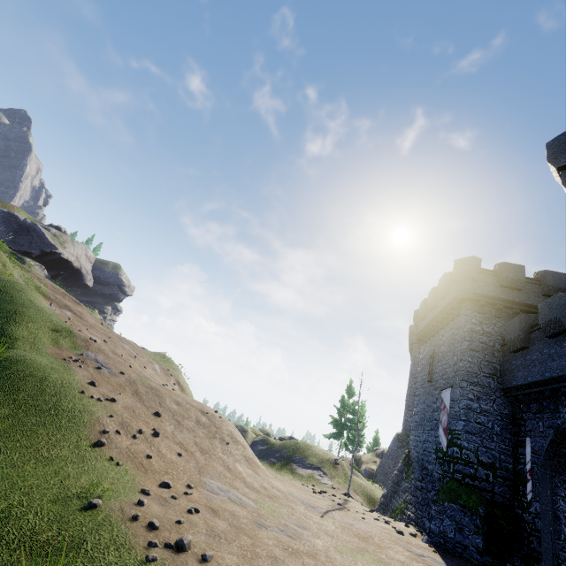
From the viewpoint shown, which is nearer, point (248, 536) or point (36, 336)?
point (248, 536)

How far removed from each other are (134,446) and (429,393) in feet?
70.0

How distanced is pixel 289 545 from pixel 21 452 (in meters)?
7.24

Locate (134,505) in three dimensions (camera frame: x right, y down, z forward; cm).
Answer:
(-349, 523, 666)

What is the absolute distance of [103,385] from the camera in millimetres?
12672

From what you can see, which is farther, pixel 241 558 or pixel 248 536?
pixel 248 536

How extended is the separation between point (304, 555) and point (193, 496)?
3485 mm

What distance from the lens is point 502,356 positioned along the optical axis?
1780 centimetres

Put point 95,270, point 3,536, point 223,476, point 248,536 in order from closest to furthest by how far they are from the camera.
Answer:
point 3,536 < point 248,536 < point 223,476 < point 95,270

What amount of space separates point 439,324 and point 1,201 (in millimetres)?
79674

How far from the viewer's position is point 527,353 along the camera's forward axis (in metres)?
15.5

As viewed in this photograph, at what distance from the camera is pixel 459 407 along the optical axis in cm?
1705

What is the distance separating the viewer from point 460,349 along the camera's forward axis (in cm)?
1877

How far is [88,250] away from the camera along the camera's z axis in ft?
227

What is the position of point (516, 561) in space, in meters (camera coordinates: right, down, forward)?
(10.78, 12.87, 13.09)

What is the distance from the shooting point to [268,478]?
14.1m

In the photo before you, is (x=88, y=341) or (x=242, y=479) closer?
(x=242, y=479)

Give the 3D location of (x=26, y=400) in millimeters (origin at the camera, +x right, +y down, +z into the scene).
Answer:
(-8028, 3662, 8844)

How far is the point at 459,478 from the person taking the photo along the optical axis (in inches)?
605

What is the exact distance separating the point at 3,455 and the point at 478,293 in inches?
940

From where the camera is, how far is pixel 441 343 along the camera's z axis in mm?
22516

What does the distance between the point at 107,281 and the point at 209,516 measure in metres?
84.3

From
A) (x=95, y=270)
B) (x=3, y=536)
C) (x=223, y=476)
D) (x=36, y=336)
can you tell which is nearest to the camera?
(x=3, y=536)
